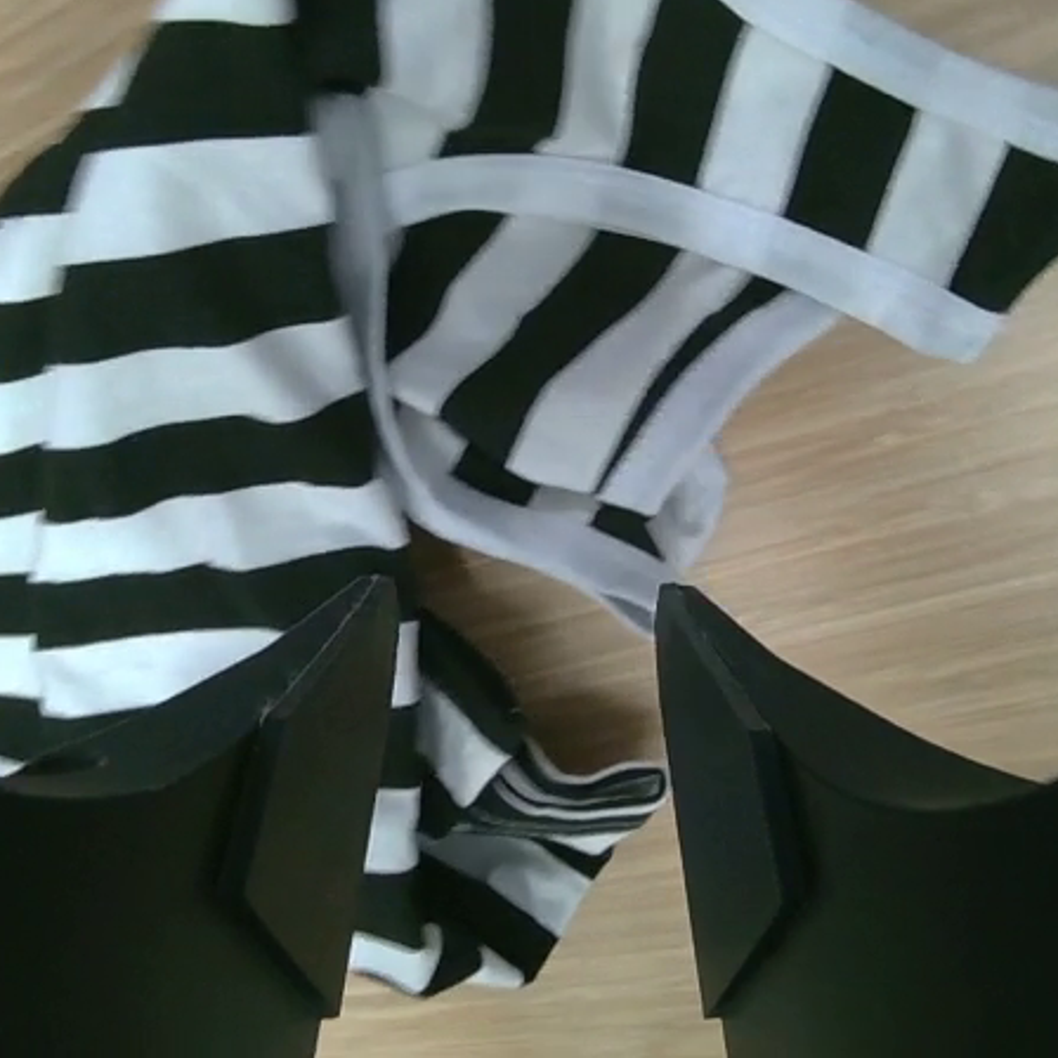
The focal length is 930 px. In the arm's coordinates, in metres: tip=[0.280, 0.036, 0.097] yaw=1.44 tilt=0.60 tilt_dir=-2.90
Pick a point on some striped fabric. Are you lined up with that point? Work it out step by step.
Striped fabric: pixel (442, 220)
Where the gripper would land, going straight down: (588, 495)
Error right in the image: about -0.041 m
Error up in the image: about 0.056 m
Image right, in the arm's axes = (cos(yaw), sin(yaw)) = (cos(1.44), sin(1.44)) = (0.130, 0.991)
Image up, in the arm's axes = (-sin(yaw), cos(yaw)) = (-0.991, 0.130)
Move = error right * image right + error up * image up = -0.041 * (0.130, 0.991) + 0.056 * (-0.991, 0.130) = (-0.061, -0.033) m
Target = tip + move = (0.280, 0.036) + (-0.061, -0.033) = (0.219, 0.003) m
Length of the move = sqrt((-0.061)^2 + (-0.033)^2) = 0.069 m
Lined up (within 0.02 m)? 0.069 >= 0.02, so no
